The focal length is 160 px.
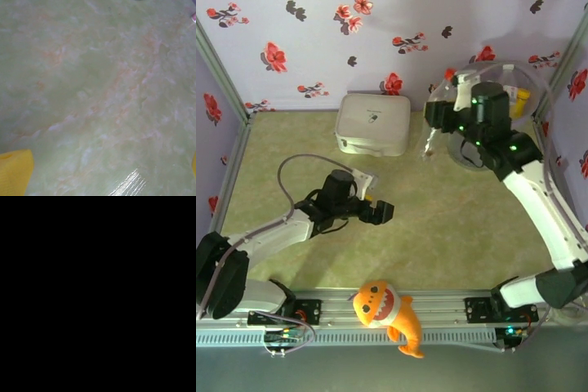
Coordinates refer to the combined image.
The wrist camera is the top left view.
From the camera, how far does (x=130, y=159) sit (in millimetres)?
227

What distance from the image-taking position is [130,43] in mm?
312

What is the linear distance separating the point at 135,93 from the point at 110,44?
0.328ft

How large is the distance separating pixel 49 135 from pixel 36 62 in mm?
101

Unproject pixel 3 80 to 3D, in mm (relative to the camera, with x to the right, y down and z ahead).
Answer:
(-114, -21, 202)

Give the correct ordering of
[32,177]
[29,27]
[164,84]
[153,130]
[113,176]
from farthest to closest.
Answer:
[164,84] > [153,130] > [29,27] > [113,176] > [32,177]

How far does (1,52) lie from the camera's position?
8.38 inches

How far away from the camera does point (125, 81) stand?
0.273 m

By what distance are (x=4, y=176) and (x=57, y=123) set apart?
0.135m

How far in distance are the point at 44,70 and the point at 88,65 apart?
68 millimetres

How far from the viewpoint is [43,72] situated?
0.224 m

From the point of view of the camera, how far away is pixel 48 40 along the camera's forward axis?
9.61 inches

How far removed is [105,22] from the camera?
30.4cm

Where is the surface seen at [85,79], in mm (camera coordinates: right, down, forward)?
(-19, -29, 245)

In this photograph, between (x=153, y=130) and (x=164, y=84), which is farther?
(x=164, y=84)

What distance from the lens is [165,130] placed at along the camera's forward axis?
269 mm

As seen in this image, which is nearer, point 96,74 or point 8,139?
point 8,139
